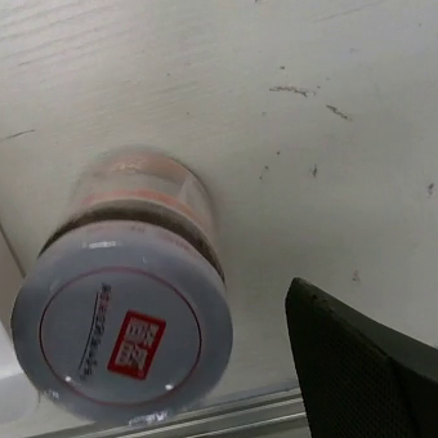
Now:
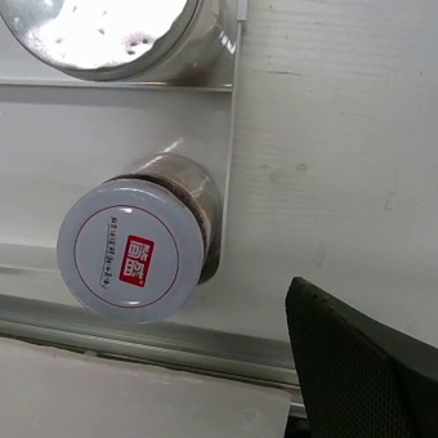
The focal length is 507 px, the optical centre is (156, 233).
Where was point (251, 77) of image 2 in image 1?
out of view
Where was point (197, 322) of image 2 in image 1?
[71, 422]
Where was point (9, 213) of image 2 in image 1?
out of view
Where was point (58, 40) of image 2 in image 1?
out of view
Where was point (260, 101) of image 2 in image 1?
[7, 175]
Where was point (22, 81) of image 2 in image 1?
out of view
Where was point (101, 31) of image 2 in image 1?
out of view
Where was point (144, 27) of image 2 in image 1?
out of view
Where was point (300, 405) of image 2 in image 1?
out of view
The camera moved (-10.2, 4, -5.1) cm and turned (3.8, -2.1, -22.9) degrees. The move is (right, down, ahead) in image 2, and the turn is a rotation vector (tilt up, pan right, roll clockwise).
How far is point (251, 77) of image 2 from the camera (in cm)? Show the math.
Match in image 1: out of view, so can't triangulate
Depth ~ 27.3 cm
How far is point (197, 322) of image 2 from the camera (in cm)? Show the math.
Match in image 1: (71, 422)
Lens distortion: small
With the camera's turn undone = (71, 422) rotated by (-3.8, 2.1, 22.9) degrees = (13, 413)
Shift in x = 13 - 197 = -184 px
Pixels from centre = 13 - 156 = -143 px
Depth = (focal length * move right - pixels from centre * move ahead) / shift = (507 * (-10.2) - (-143) * (-5.1)) / (-184) = (-5171.4 - 729.3) / (-184) = -5900.7 / (-184) = 32.1 cm
